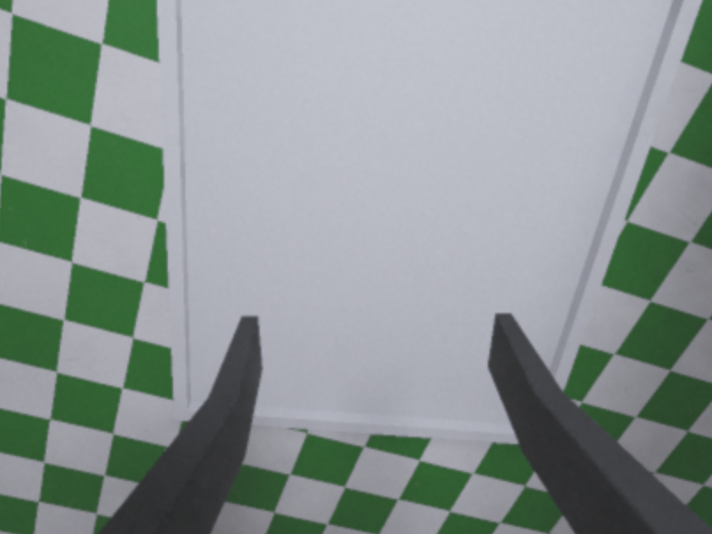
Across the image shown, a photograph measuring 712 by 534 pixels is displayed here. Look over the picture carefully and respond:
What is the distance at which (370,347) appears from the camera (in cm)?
30.4

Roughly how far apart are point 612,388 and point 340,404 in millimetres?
170

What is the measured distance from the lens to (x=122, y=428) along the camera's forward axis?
1.093 feet

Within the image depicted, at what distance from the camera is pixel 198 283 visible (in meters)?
0.28

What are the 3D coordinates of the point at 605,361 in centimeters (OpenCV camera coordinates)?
(15.1, 5.6, 31.8)

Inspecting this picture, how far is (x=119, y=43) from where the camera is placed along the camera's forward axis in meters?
0.22

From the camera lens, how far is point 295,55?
0.741 ft

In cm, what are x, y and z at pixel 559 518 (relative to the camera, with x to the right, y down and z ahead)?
(14.5, 17.9, 38.4)

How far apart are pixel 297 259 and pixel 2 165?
15.4 centimetres

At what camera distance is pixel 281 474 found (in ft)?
1.17

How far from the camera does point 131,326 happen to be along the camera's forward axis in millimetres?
296

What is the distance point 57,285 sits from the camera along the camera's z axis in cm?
28.2
